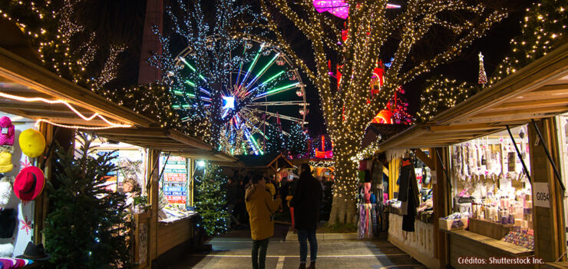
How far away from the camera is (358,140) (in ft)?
46.0

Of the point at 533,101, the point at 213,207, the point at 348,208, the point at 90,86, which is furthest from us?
the point at 348,208

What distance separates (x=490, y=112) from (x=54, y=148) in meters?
5.35

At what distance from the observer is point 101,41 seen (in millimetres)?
17984

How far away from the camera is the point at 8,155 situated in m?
4.86

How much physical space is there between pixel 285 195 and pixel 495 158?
13.3 m

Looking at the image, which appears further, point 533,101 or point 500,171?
point 500,171

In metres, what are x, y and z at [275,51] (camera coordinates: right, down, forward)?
(-0.48, -4.89, 24.38)

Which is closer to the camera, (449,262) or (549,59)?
(549,59)

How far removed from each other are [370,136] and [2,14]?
14398 mm

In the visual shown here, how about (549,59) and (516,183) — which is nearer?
(549,59)

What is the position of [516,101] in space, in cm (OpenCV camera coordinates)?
(224, -32, 396)

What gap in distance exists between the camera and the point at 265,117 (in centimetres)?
3212

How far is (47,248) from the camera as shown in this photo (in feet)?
15.9

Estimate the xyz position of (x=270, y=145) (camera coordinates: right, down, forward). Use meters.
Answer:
(-1.45, 1.20, 44.22)

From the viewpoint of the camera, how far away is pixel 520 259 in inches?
198

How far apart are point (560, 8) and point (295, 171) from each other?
124 feet

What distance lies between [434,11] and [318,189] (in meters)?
8.66

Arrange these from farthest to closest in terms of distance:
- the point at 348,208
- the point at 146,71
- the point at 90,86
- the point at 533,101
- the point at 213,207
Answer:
the point at 146,71, the point at 348,208, the point at 213,207, the point at 90,86, the point at 533,101

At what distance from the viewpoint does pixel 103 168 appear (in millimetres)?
5418

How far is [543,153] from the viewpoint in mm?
4852

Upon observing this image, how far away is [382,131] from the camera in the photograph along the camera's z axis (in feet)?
50.3

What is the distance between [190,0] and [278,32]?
20.3ft
